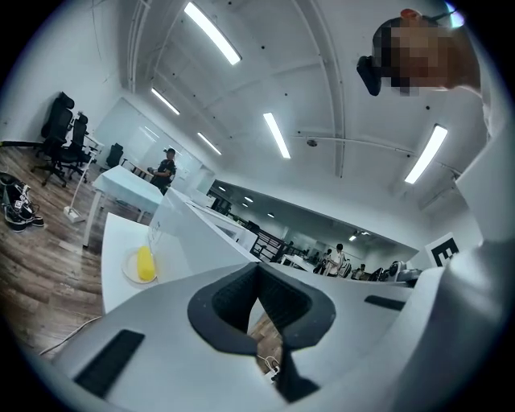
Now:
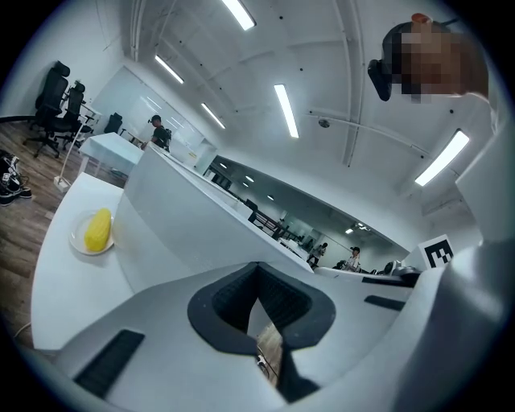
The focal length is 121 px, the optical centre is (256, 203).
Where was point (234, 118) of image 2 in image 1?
[229, 144]
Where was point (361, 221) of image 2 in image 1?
[363, 228]
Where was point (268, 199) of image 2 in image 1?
[268, 216]
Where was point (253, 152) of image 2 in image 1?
[249, 174]
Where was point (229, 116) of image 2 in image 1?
[224, 142]
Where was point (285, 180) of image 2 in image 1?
[283, 198]
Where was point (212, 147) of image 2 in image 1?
[210, 172]
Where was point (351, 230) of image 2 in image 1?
[354, 237]
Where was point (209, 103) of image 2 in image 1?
[204, 131]
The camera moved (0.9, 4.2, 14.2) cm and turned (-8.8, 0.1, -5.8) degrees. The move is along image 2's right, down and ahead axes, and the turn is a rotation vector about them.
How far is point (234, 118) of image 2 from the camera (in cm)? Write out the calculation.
In image 1: (229, 144)
Lens distortion: too large to triangulate
Depth by eye ~ 445.5 cm
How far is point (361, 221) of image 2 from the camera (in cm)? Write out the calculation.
In image 1: (363, 228)
Lens distortion: too large to triangulate
Depth by eye ~ 241.3 cm
